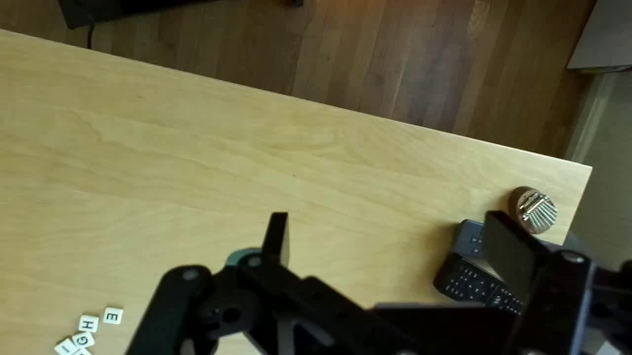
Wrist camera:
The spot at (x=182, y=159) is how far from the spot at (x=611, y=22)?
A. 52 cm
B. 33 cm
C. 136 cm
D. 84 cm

C

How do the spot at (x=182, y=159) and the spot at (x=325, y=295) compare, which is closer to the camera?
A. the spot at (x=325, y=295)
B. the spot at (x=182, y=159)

A

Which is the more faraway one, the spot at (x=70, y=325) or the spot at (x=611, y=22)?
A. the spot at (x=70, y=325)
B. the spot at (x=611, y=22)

B

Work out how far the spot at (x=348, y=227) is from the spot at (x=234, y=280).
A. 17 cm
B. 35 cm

B

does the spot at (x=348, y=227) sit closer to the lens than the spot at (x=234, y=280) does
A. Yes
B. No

B

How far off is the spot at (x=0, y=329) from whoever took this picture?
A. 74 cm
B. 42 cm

B

